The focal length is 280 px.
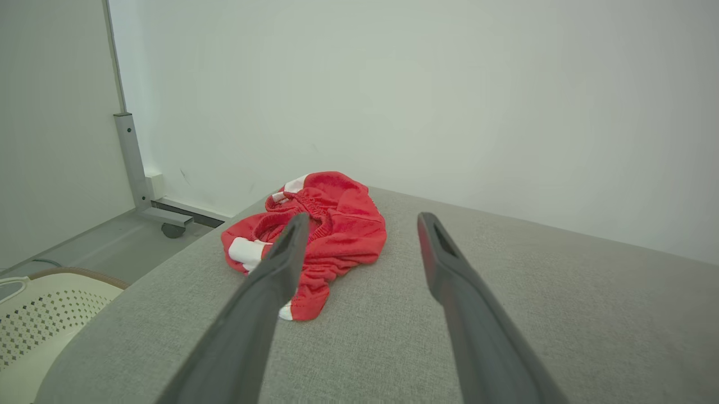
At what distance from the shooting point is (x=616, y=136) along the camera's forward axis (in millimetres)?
538

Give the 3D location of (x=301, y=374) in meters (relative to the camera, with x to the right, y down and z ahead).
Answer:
(-0.043, 0.137, 0.207)

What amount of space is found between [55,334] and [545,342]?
2.761 feet

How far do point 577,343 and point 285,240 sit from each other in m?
0.286

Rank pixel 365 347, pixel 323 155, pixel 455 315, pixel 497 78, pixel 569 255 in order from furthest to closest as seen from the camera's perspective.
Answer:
pixel 323 155
pixel 497 78
pixel 569 255
pixel 365 347
pixel 455 315

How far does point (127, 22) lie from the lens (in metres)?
0.726

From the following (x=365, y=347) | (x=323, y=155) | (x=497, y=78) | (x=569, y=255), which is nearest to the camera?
(x=365, y=347)

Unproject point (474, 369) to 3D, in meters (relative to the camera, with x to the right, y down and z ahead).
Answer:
(0.026, 0.039, 0.061)

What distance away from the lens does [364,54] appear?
62.0cm

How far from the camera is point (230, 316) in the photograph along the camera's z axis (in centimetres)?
6.4

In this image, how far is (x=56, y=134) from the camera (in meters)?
0.636

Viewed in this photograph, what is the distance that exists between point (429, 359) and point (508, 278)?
143 mm

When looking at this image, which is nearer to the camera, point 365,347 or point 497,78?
point 365,347

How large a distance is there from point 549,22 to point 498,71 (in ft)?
0.392

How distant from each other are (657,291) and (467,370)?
421 mm

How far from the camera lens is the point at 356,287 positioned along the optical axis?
0.280 meters

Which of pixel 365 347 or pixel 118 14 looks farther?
pixel 118 14

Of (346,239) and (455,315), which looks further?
(346,239)

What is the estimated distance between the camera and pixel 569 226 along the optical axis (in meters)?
0.617

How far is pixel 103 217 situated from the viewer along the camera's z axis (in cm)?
79.7

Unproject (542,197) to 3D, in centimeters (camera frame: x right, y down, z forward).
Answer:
(41.4, 0.7, 61.4)

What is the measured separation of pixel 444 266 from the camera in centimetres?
8.1

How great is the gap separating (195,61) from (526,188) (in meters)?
0.906
